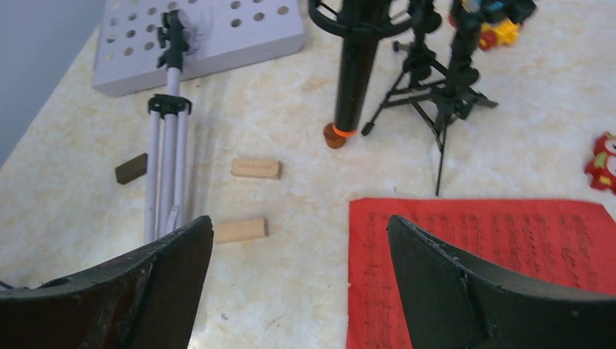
Input: If a finger tracing straight across the picture must touch the microphone seen at (x=362, y=25) before the red owl toy seen at (x=597, y=171), does it start from the right or left?
Output: left
Input: With the camera's leftward direction counted as positive, is the sideways correction the gripper needs to line up with the small black tripod seen at (x=450, y=94) negative or positive?
Output: negative
Input: Which side edge, left or right, could the red owl toy seen at (x=597, y=171) reach with the shorter sideways trip?
Output: right
